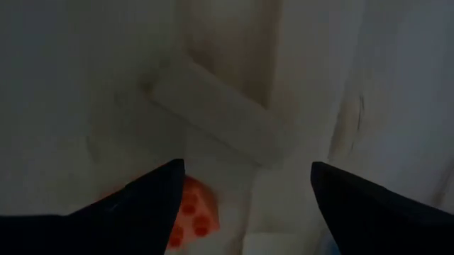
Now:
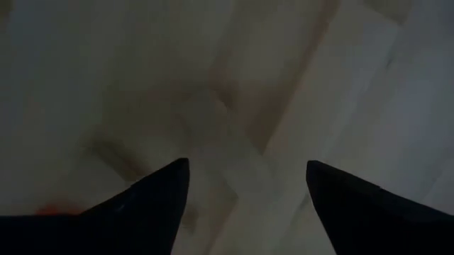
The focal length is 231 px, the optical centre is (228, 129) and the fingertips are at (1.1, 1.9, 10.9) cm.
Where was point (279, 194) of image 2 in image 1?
[300, 146]
